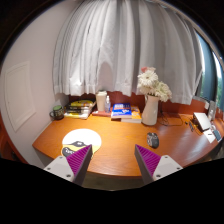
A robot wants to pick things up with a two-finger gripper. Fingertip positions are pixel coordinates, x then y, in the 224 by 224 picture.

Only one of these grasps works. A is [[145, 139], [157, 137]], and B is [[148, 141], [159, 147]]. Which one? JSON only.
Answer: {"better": "A", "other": "finger_hits_object"}

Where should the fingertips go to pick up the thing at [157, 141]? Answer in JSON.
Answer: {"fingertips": [[147, 144], [159, 144]]}

